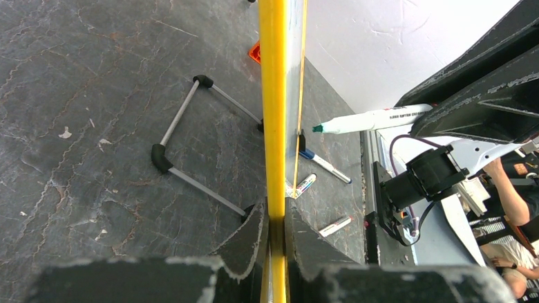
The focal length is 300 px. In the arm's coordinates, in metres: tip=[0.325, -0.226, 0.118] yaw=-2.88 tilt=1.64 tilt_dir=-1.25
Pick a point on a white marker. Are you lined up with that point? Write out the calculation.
White marker: at (338, 224)
Going straight down, the gripper lands at: (174, 277)
Offset right in the image ≈ 0.209 m
Offset up in the image ≈ 0.138 m
Image right, in the arm's axes = (cos(yaw), sin(yaw)) = (cos(-2.88), sin(-2.88)) = (-0.966, -0.259)
Image up, in the arm's axes = (-sin(yaw), cos(yaw)) = (0.259, -0.966)
Move = offset right × image right + offset up × image up = 0.209 × (-0.966, -0.259) + 0.138 × (0.259, -0.966) = (-0.166, -0.187) m
Goal = tip + move = (0.325, -0.226) + (-0.166, -0.187) = (0.159, -0.413) m
Distance to move = √((-0.166)² + (-0.187)²) = 0.250 m
Lined up (within 0.02 m)? 0.250 ≥ 0.02, so no
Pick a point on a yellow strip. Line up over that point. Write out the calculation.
Yellow strip: at (276, 30)
Going straight down, the gripper lands at: (174, 277)
Offset right in the image ≈ -0.059 m, ignoring height (the point only appears right of the landing spot because of the viewpoint)
Offset up in the image ≈ -0.020 m, ignoring height (the point only appears above the landing spot because of the viewpoint)
Image right, in the arm's axes = (cos(yaw), sin(yaw)) = (cos(-2.88), sin(-2.88)) = (-0.966, -0.259)
Image up, in the arm's axes = (-sin(yaw), cos(yaw)) = (0.259, -0.966)
Move = offset right × image right + offset up × image up = -0.059 × (-0.966, -0.259) + (-0.020) × (0.259, -0.966) = (0.052, 0.035) m
Goal = tip + move = (0.325, -0.226) + (0.052, 0.035) = (0.377, -0.191) m
Distance to move = √(0.052² + 0.035²) = 0.063 m
Lined up already (within 0.02 m)? 0.063 ≥ 0.02, so no
